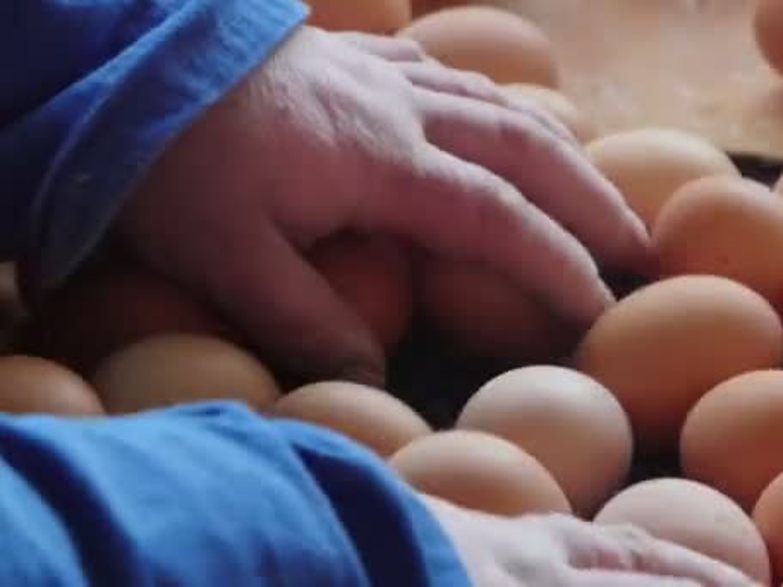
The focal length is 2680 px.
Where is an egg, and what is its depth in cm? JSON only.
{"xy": [679, 349], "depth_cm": 75.6}
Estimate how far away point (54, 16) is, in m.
0.764
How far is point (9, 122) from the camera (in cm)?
76.5
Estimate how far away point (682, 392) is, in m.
0.756
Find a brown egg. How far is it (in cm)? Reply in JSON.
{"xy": [114, 314], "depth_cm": 75.7}
